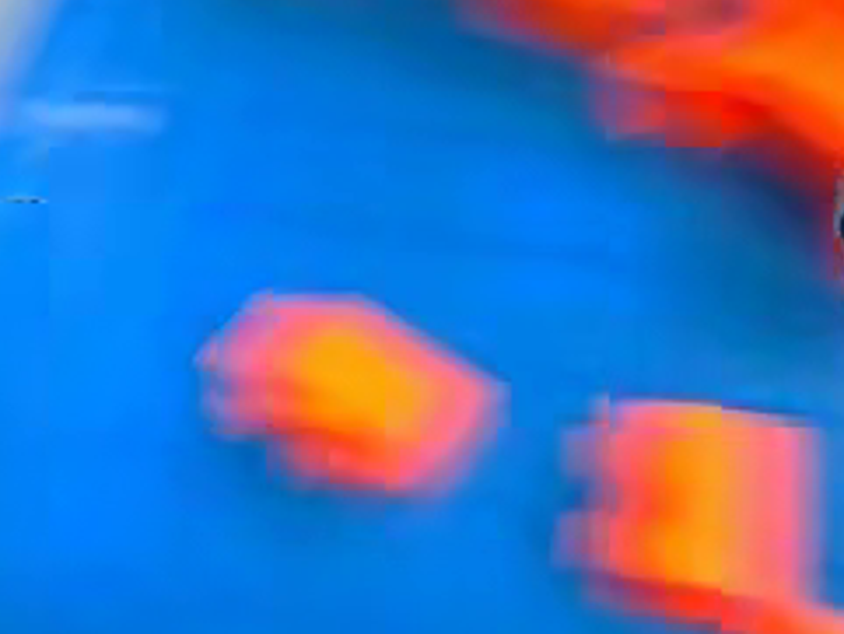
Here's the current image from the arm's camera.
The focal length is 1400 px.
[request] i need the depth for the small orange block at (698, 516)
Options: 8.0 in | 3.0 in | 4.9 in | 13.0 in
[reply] 8.0 in
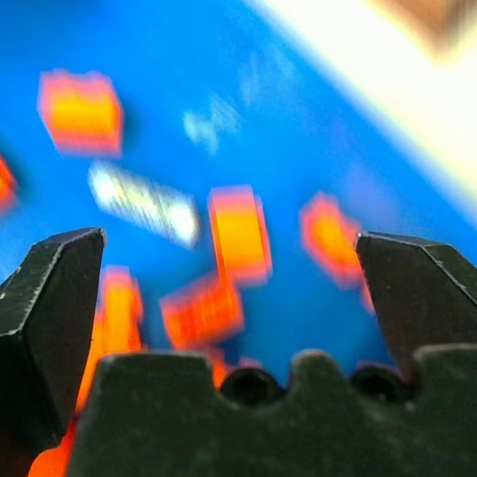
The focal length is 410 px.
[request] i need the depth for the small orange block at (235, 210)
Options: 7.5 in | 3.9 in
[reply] 7.5 in
